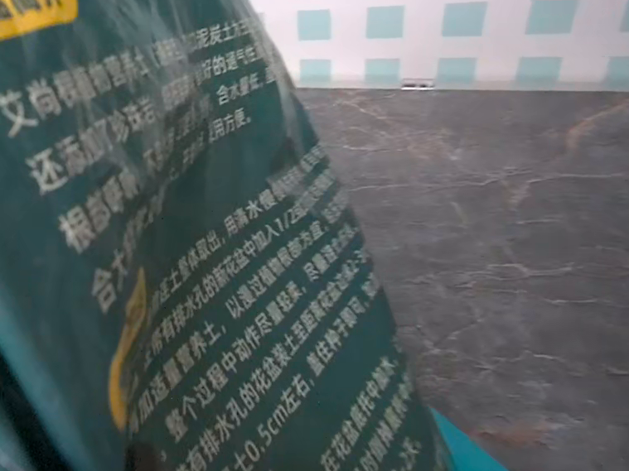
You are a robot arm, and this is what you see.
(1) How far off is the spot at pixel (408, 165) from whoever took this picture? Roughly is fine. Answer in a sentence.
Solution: The depth of the spot at pixel (408, 165) is 19 inches.
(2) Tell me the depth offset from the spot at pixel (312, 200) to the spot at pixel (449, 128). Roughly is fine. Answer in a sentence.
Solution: The spot at pixel (449, 128) is more remote from the camera than the spot at pixel (312, 200) by 14 inches.
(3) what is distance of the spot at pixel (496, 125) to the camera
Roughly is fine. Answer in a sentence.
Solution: The distance from the camera to the spot at pixel (496, 125) is 20 inches.
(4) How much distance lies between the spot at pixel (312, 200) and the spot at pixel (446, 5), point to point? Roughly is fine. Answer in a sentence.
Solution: Going straight from the spot at pixel (312, 200) to the spot at pixel (446, 5) covers 16 inches.
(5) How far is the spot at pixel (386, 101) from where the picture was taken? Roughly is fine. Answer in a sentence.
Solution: From the viewpoint of this photo, the spot at pixel (386, 101) is 21 inches away.
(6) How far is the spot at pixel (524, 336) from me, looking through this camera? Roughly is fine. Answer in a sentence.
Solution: The depth of the spot at pixel (524, 336) is 15 inches.
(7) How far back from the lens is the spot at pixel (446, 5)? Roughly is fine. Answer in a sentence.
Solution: The range from the camera to the spot at pixel (446, 5) is 21 inches.
